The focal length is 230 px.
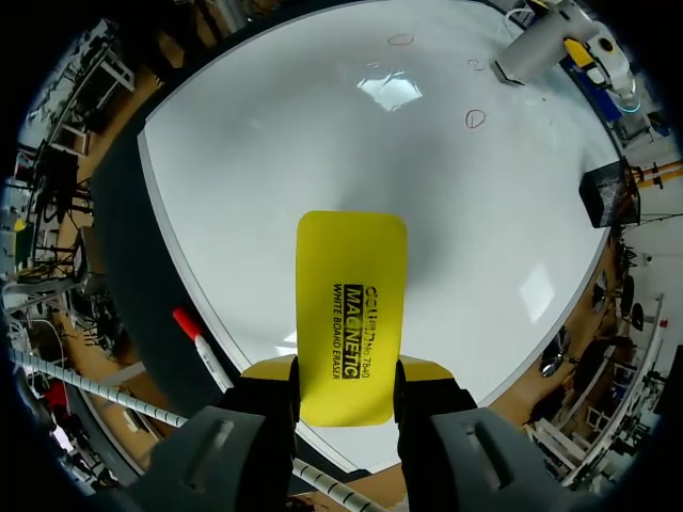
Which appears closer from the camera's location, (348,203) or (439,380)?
(439,380)

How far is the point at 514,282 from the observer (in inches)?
7.18

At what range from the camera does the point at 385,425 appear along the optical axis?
0.18 meters

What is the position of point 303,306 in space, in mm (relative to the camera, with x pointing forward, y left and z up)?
(87, 17, -18)

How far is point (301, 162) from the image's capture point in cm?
18.5

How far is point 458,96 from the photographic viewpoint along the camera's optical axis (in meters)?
0.18

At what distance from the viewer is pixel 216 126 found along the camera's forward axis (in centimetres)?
18.7

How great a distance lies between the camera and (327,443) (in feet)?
0.59

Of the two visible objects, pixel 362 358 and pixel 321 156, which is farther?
pixel 321 156

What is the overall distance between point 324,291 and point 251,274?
0.12 meters

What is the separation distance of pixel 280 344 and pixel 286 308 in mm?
34

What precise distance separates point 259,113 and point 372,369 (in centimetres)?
24.7

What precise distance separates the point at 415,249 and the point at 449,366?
0.12 metres

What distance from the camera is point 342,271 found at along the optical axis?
8.9cm

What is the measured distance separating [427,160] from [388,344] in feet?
0.56

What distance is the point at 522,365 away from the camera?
182 millimetres

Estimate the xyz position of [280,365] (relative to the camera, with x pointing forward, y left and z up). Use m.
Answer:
(0.085, 0.028, -0.044)

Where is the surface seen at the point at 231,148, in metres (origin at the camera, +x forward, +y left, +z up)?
(0.186, 0.118, 0.114)

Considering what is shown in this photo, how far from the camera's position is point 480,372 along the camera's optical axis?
0.18 meters

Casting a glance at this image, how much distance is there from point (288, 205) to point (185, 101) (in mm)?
244

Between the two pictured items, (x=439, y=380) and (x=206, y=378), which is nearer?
(x=439, y=380)
